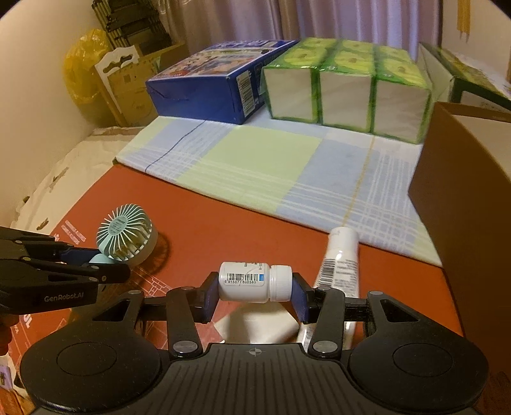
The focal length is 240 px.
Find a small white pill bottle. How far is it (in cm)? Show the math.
Pixel: (242, 281)
Edges: (254, 302), (255, 262)
Size in pixels = sqrt((255 - 254)**2 + (302 - 262)**2) = 40 px
True size ~ 2.2 cm
Distance = focal length * true size / size in pixels = 240 * 2.2 / 40 = 13.2 cm
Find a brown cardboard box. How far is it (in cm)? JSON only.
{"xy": [458, 208], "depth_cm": 14.5}
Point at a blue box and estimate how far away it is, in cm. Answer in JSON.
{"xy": [215, 84], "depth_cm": 33.0}
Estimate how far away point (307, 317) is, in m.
0.094
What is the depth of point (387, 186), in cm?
24.7
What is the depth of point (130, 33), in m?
1.112
